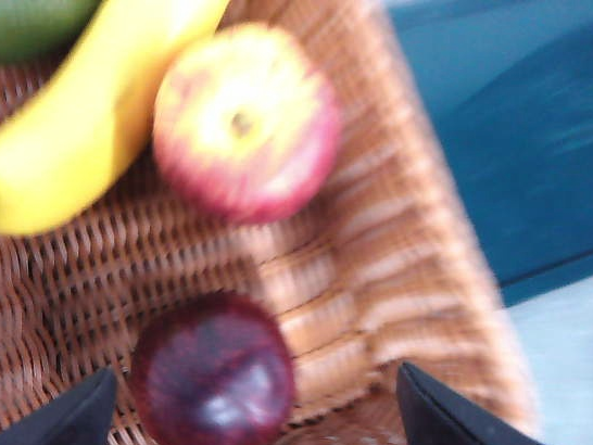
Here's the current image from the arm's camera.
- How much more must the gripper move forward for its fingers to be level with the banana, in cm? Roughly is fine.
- 7cm
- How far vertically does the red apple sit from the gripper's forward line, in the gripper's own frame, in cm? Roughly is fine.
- 6cm up
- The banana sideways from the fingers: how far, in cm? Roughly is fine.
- 7cm to the left
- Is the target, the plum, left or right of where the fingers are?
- Left
